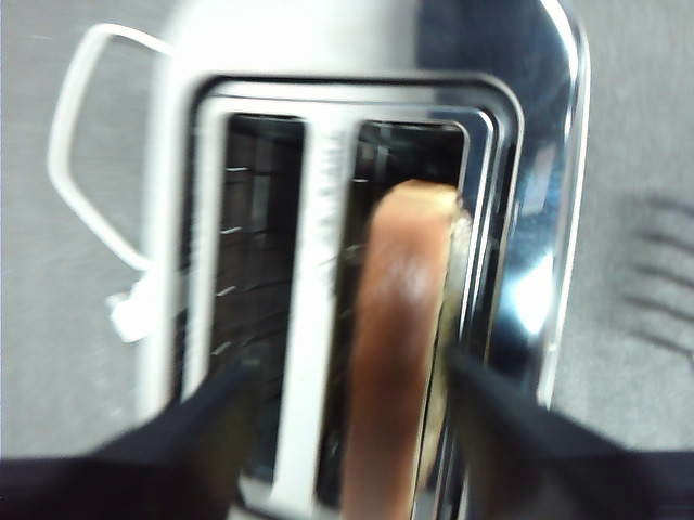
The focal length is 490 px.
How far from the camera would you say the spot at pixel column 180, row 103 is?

0.189 m

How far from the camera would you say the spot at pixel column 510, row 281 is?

0.149 m

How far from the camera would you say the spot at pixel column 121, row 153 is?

0.435 m

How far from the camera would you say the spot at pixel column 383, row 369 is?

0.131 m

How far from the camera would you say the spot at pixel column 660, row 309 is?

0.294 m

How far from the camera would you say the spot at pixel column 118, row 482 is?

0.064 m

